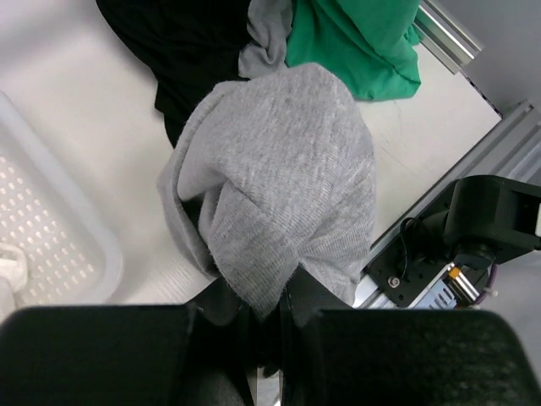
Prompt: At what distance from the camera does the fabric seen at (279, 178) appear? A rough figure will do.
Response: 9 cm

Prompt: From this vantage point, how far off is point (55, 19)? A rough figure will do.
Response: 42 cm

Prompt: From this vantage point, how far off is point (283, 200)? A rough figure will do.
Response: 9 cm

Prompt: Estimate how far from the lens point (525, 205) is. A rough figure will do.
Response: 31 cm

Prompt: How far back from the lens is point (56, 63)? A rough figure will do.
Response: 40 cm

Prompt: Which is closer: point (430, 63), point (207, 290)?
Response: point (207, 290)

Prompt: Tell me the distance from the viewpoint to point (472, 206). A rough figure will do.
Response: 32 cm

